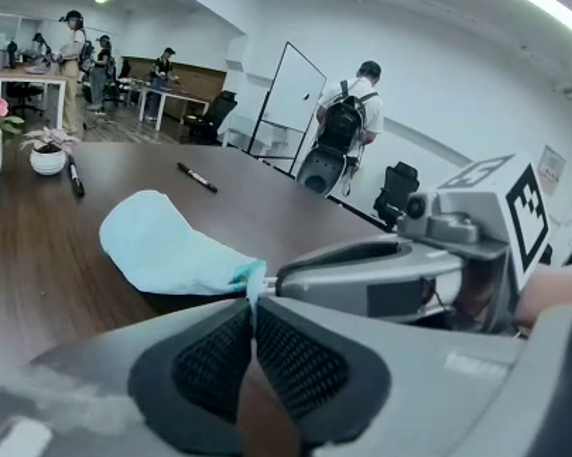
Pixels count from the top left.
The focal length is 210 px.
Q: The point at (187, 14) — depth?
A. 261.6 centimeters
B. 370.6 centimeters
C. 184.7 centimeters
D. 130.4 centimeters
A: A
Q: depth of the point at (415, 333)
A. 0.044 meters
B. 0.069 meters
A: B
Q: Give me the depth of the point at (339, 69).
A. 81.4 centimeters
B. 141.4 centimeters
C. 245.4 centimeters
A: C
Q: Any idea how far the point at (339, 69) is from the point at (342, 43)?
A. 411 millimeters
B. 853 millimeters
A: A
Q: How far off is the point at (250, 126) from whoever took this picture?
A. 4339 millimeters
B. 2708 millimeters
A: B
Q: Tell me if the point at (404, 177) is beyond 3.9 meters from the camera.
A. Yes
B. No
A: B
